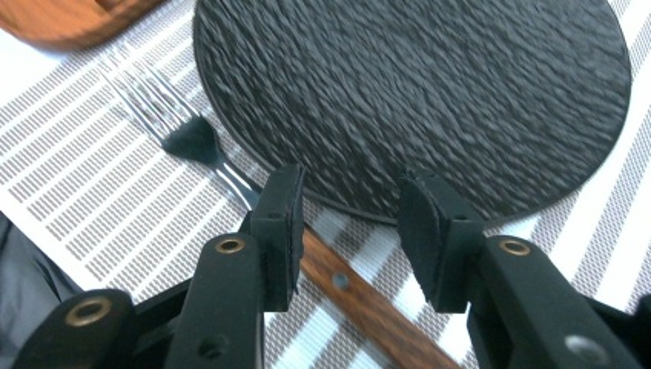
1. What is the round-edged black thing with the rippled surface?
A textured black plate
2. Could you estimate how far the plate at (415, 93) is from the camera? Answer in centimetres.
16.3 cm
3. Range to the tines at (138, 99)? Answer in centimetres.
16.3 cm
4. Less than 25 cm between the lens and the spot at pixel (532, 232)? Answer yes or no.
Yes
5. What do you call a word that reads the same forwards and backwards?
A word that reads the same in both directions is called a palindrome.
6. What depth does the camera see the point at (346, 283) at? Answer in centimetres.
13.6 cm
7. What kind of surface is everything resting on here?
Things are resting on a woven-looking mat or cloth with grey and white stripes.
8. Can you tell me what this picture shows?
A dark gripper reaches over a wooden-handled fork beside a black textured plate, with part of a brown wooden item in the corner.
